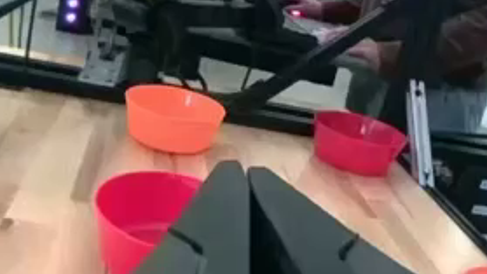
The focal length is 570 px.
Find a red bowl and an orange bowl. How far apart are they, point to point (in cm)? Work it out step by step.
Red bowl: at (360, 145), depth ≈ 65.6 cm
Orange bowl: at (173, 117), depth ≈ 59.9 cm
Gap in the image plane ≈ 21.7 cm
Depth gap = 65.6 − 59.9 = 5.7 cm
Distance = √(gap in the image plane² + depth gap²) = √(21.7² + 5.7²) = 22.4 cm
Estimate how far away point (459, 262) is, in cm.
49.3
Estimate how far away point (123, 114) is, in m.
0.662
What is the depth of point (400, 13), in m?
0.721
